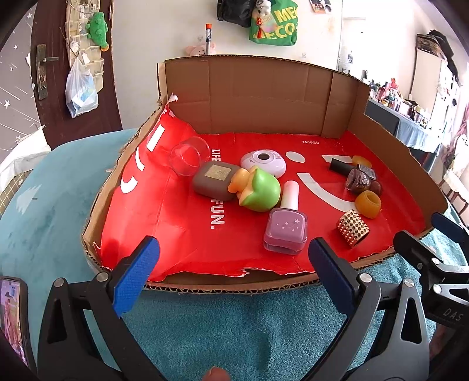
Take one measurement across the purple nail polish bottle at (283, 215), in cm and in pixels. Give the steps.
Physical span ≈ 3.4 cm
Endpoints: (269, 212), (307, 222)
Span in the image = sqrt((307 - 269)^2 + (222 - 212)^2) = 39 px
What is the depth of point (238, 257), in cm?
14.0
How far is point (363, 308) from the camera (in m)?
0.043
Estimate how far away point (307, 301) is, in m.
0.112
